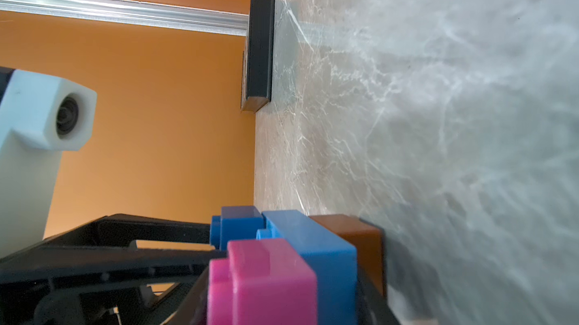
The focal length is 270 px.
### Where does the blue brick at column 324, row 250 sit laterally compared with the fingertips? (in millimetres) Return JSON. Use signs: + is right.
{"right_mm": 11}

